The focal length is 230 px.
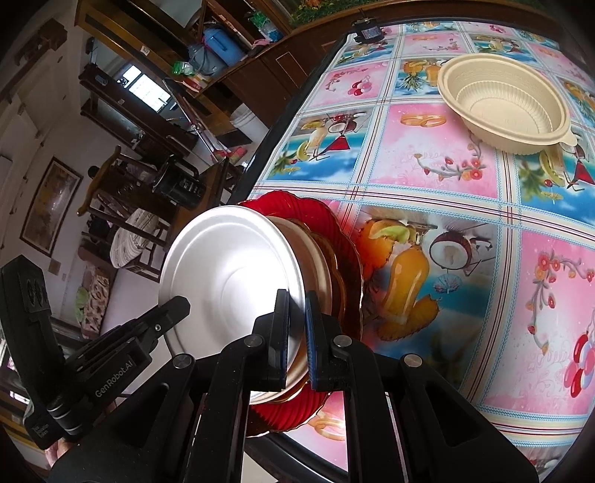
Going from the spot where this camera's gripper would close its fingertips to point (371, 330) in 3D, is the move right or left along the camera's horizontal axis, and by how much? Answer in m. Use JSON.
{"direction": "right", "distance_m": 0.053}

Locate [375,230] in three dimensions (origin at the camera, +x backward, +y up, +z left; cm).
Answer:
(-18.1, 1.0, -6.6)

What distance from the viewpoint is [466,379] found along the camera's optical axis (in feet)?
0.312

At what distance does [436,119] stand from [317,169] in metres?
0.151

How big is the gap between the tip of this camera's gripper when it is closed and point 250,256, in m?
0.059

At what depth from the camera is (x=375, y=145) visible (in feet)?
0.712

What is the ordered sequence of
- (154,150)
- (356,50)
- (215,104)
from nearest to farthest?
(356,50)
(215,104)
(154,150)

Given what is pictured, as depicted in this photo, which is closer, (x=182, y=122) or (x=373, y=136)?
(x=373, y=136)

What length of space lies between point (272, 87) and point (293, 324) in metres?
1.558

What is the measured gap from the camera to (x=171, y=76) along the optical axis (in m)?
1.347

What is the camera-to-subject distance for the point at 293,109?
34.8 cm

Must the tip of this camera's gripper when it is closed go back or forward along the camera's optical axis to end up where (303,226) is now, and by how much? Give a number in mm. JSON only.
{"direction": "forward", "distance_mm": 20}

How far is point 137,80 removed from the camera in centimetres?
289.0

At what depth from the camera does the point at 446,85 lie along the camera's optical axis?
14.0cm

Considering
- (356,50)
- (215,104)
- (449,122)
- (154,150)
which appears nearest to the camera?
(449,122)

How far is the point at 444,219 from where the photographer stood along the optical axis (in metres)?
0.149

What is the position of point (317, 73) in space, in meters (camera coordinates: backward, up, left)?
(-0.375, 0.348, -0.046)

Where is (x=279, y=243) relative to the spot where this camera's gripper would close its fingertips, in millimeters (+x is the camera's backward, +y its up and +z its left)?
(5, 36, 9)

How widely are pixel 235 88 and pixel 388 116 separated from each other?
5.127ft

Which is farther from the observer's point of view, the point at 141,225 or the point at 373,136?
the point at 141,225

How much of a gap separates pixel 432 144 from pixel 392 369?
8.04 inches

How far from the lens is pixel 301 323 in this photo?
0.109 m

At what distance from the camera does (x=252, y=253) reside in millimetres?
169

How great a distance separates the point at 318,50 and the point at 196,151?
249.4 cm

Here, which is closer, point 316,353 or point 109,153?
point 316,353

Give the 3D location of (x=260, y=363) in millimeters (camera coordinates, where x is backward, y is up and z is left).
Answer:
(-72, -42, 12)

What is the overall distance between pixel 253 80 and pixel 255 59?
19.0 centimetres
